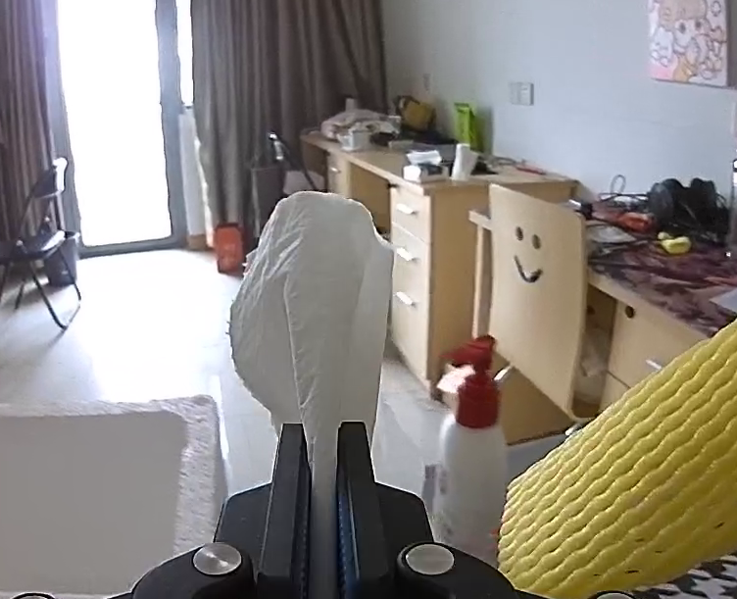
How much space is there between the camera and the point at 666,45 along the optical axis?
1.40 meters

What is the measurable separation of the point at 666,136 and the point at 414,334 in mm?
1075

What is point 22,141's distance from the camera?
3.02 meters

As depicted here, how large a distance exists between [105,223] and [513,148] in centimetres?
255.4

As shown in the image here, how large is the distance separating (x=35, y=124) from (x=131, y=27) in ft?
2.74

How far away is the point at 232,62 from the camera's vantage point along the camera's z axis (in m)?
3.33

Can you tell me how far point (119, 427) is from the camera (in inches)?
12.85

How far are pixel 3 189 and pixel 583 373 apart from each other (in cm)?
329.3

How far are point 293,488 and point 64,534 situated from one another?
32.0 centimetres

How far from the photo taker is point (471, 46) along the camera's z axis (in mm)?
2495

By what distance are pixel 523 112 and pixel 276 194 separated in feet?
4.88

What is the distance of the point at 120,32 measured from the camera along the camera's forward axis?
3.19 metres

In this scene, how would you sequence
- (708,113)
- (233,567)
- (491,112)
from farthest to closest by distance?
(491,112) > (708,113) > (233,567)

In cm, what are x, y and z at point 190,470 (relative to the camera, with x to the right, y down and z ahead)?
(-8.7, 8.5, 28.1)

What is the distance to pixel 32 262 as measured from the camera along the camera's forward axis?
2.74 meters

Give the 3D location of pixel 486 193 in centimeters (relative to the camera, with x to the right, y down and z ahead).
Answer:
(37.1, -32.7, 184.5)

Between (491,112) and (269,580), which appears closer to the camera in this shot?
(269,580)

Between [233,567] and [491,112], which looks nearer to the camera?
[233,567]

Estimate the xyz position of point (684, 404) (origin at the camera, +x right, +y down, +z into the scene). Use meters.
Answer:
(0.096, 0.032, 0.164)

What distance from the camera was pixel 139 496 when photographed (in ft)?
1.11

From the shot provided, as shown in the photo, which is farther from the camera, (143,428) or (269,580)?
(143,428)

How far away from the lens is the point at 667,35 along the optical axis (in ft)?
4.56

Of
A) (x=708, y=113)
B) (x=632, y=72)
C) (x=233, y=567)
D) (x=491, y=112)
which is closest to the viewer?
(x=233, y=567)
